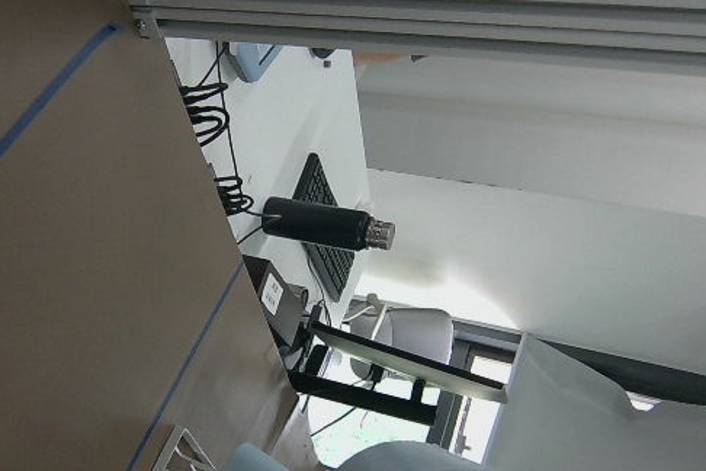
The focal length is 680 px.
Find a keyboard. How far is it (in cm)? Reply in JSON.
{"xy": [333, 263], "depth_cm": 154.2}
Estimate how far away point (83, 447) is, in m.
0.67
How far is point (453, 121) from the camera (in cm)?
253.8
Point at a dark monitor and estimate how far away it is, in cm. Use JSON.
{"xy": [462, 383], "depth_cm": 108.9}
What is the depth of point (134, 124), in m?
0.64
